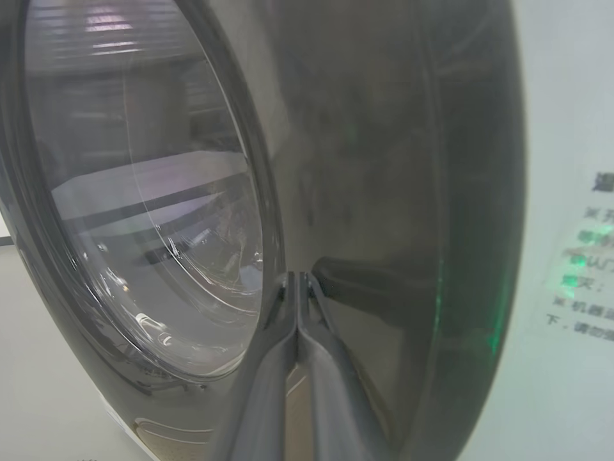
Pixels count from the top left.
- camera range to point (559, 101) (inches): 3.3
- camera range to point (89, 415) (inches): 22.7
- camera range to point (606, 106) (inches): 3.1
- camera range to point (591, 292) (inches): 3.5
